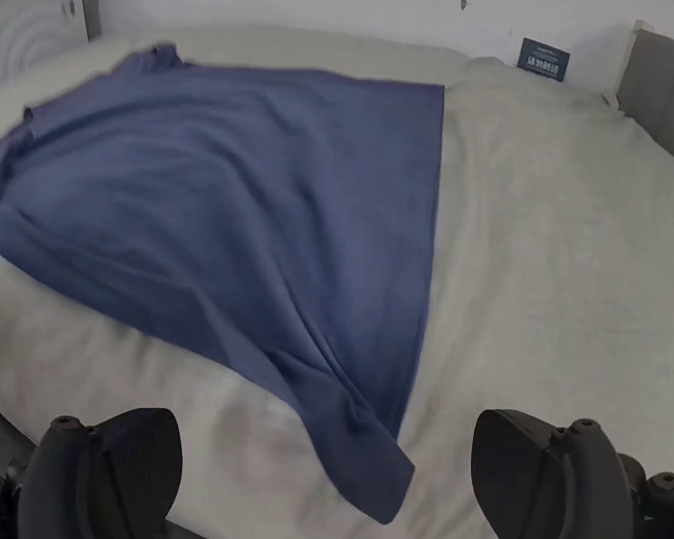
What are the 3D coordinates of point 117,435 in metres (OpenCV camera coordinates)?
(-0.055, 0.043, 0.068)

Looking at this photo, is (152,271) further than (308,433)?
Yes

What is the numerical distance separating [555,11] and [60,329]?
1366 mm

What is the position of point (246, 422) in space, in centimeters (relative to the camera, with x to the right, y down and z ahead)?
(-4.2, 7.2, 14.6)

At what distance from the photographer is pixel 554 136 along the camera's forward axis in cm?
40.6

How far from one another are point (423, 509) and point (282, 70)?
0.561m

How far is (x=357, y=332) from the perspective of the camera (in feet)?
0.595

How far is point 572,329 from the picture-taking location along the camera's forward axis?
19.2 cm

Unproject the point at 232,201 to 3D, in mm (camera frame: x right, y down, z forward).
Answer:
(-79, -51, 245)

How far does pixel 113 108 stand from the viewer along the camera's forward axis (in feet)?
1.127

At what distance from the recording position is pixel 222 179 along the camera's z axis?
0.861 ft

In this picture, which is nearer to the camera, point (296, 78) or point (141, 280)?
point (141, 280)

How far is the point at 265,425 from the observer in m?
0.146

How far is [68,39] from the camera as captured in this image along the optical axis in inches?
36.74

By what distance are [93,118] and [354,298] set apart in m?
0.406

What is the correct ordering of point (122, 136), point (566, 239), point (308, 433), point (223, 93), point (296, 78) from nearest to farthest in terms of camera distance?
point (308, 433), point (566, 239), point (122, 136), point (223, 93), point (296, 78)

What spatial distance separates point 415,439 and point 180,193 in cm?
23.9

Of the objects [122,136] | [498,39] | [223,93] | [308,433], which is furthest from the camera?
[498,39]

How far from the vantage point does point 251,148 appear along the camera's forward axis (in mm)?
301

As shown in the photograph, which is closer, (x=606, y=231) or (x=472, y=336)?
(x=472, y=336)

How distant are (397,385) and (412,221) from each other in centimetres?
13.0

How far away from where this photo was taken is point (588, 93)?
801 millimetres

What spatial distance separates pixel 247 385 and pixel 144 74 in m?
0.554
